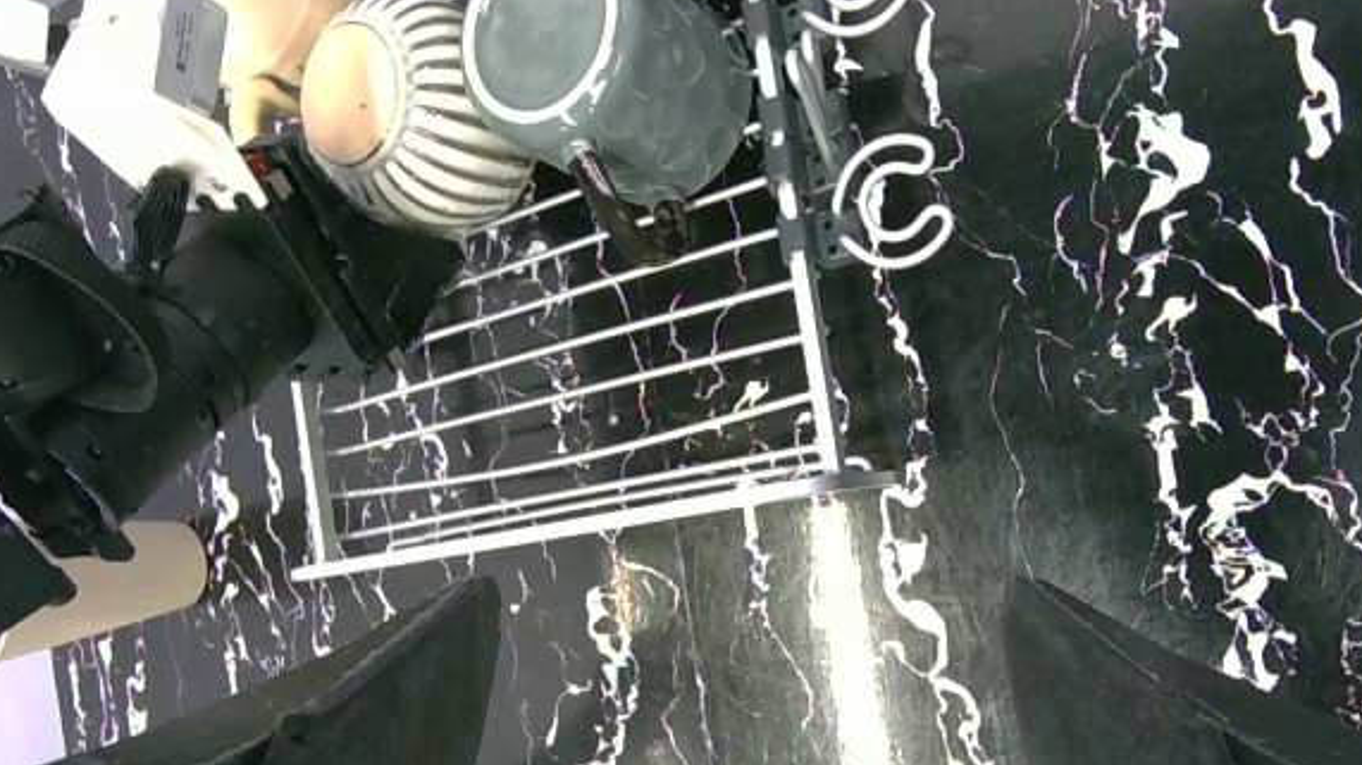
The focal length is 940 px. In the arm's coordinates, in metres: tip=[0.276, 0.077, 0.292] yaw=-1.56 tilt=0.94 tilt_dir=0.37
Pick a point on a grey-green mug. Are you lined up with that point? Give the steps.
Grey-green mug: pixel (607, 53)
Spot straight below the gripper: (1043, 514)
Gap right in the image ≈ -0.126 m
Gap up in the image ≈ 0.169 m
Image right, in the arm's axes = (cos(yaw), sin(yaw)) = (cos(-1.56), sin(-1.56)) = (0.011, -1.000)
Image up, in the arm's axes = (-sin(yaw), cos(yaw)) = (1.000, 0.011)
Move = gap right * image right + gap up * image up = -0.126 * (0.011, -1.000) + 0.169 * (1.000, 0.011) = (0.168, 0.128) m
Target = tip + move = (0.276, 0.077) + (0.168, 0.128) = (0.444, 0.205) m
Length of the move = sqrt(0.168^2 + 0.128^2) = 0.211 m
Lined up (within 0.02 m)? 0.211 >= 0.02, so no
